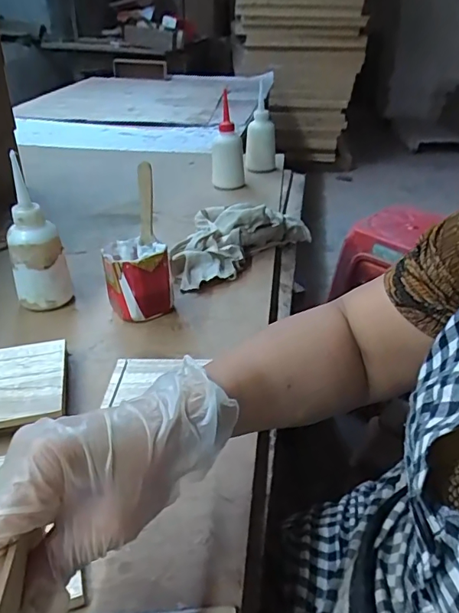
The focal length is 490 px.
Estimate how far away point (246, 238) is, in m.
0.636
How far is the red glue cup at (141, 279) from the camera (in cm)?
55.3
